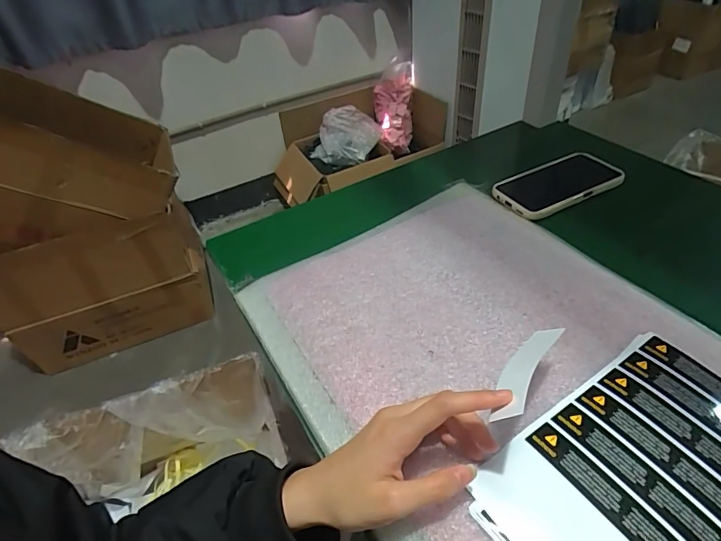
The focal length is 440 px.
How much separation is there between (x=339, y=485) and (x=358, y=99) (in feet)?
6.196

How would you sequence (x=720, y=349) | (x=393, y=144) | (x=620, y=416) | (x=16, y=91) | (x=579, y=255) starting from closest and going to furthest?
(x=620, y=416), (x=720, y=349), (x=579, y=255), (x=16, y=91), (x=393, y=144)

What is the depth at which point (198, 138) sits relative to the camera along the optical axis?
1708mm

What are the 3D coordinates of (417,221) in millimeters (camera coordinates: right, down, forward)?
(70, -59, 530)

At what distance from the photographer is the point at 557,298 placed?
0.418 meters

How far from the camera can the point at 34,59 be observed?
4.176 feet

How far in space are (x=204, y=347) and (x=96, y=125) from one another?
762 millimetres

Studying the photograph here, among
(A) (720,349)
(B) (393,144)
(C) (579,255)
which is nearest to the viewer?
(A) (720,349)

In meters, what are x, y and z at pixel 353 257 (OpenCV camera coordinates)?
(-0.008, -0.014, 0.492)

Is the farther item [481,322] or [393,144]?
[393,144]

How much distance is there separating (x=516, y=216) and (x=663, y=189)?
0.202 m

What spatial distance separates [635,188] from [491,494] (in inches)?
18.24

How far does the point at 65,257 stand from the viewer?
122.3 centimetres

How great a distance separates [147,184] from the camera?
1.214m

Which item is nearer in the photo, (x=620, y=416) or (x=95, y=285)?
(x=620, y=416)

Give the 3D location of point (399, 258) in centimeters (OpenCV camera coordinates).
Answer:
(4.3, -1.3, 48.2)

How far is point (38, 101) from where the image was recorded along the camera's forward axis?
128.0 centimetres

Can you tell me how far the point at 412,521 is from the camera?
0.294 metres

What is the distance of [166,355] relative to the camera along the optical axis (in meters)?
1.498

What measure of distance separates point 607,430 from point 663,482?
0.043 m

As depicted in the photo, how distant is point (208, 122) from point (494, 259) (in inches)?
59.37

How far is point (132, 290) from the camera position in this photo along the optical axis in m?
1.314

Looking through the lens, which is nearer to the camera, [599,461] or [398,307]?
[599,461]
